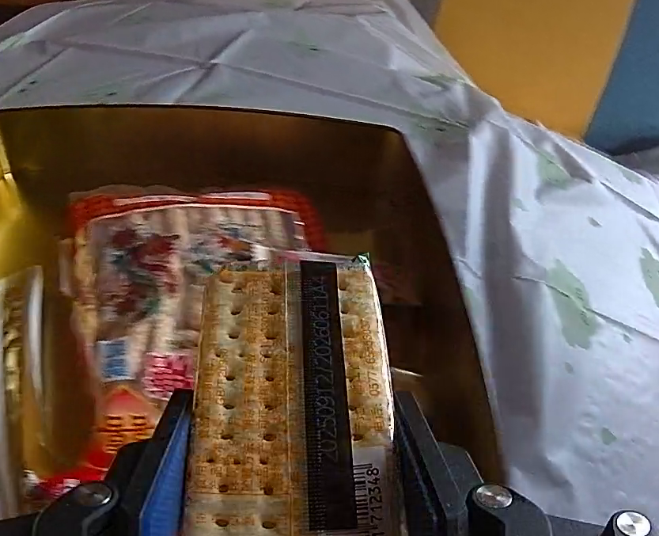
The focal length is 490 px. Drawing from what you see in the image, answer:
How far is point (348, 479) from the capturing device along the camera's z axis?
9.4cm

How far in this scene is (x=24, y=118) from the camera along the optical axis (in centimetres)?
25.5

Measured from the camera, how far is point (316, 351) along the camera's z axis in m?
0.114

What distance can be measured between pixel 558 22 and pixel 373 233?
2.649 ft

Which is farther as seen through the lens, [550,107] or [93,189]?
[550,107]

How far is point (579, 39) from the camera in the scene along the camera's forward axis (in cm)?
80.5

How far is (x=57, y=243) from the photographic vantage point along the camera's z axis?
0.818ft

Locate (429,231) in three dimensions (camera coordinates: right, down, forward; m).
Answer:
(0.052, -0.019, 0.247)

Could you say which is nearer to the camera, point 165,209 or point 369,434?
point 369,434

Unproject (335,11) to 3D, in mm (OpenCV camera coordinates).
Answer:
(12, -322, 552)

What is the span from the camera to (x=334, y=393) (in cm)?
10.7

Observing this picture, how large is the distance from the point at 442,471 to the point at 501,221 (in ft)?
0.880

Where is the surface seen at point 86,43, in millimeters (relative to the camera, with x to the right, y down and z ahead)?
(-246, -234, 419)

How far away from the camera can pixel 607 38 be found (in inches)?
30.87

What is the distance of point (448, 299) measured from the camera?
8.57 inches

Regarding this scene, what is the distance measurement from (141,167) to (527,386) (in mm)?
269

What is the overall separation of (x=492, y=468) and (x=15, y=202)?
1.000 ft

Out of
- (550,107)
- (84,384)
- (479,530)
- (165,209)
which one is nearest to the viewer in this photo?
(479,530)

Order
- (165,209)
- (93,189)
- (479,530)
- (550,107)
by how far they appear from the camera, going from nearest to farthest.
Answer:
1. (479,530)
2. (165,209)
3. (93,189)
4. (550,107)

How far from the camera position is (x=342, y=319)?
4.73 inches

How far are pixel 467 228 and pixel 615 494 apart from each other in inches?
7.49

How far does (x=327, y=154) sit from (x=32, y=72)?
313 millimetres

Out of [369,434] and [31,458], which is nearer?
[369,434]
